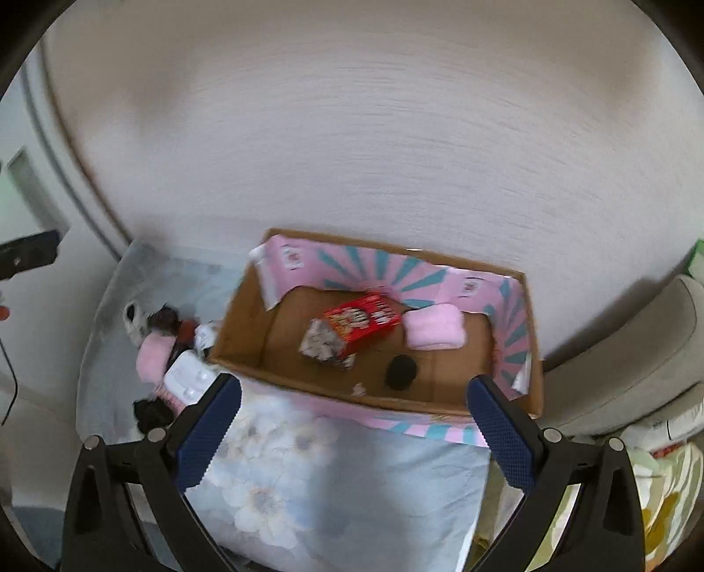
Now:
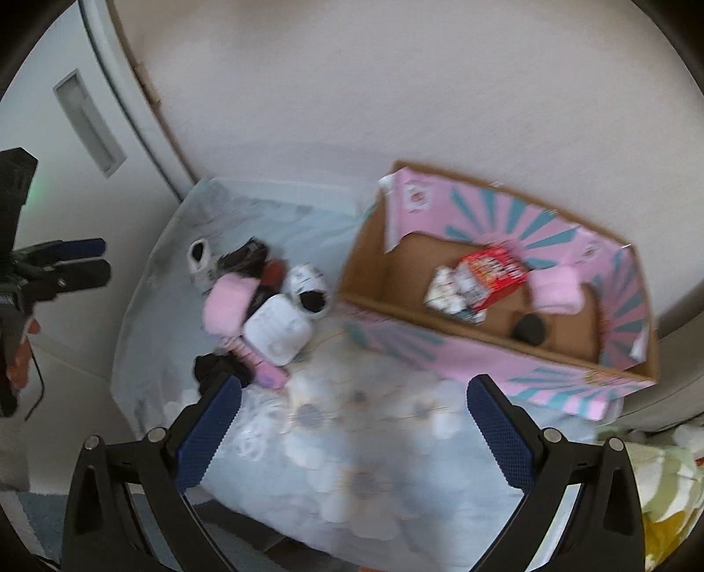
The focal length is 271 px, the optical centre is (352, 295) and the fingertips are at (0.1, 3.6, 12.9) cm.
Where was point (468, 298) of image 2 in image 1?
[333, 347]
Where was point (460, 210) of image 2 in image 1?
[331, 265]
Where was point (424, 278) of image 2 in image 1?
[302, 329]
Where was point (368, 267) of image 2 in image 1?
[241, 331]
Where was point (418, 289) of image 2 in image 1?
[296, 339]
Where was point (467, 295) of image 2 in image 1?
[332, 345]
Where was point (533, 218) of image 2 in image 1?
[400, 265]
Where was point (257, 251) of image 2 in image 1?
[170, 314]
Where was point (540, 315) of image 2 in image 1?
[413, 355]
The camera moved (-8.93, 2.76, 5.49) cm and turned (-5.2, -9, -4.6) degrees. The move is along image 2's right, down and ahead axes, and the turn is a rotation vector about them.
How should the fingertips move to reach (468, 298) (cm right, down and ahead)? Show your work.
In image 1: (333, 347)
Lens distortion: too large to triangulate
Depth ≈ 24.2 cm
Right of the camera ≈ 11.1 cm
Down from the camera ≈ 0.2 cm
Offset = (right, down, depth) - fingertips = (11.1, 0.2, 24.2) - (0.1, 3.6, 12.9) = (11.0, -3.4, 11.3) cm
Between the fingers? no
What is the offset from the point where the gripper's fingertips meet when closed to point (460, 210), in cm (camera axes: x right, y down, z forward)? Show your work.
In image 1: (331, 265)
Lens distortion: too large to triangulate
Depth ≈ 26.8 cm
Right of the camera ≈ 11.9 cm
Down from the camera ≈ -9.3 cm
Offset = (right, down, depth) - fingertips = (11.9, -9.3, 26.8) - (0.1, 3.6, 12.9) = (11.8, -12.9, 13.9) cm
Between the fingers? no
